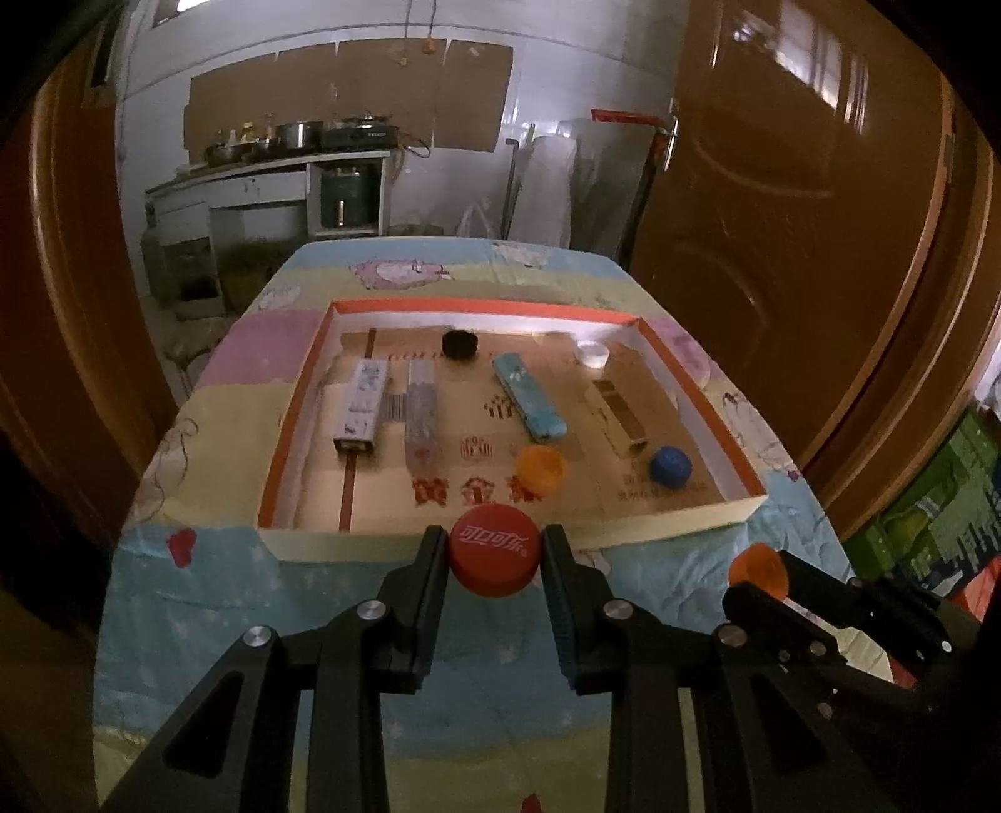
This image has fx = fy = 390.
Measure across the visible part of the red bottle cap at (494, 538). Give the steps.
True span ≈ 3.1 cm
Edges: (494, 503), (494, 598)
Apparent span = 598 - 503 = 95 px
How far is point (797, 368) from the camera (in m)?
0.496
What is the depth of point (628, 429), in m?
0.249
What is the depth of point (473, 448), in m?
0.243
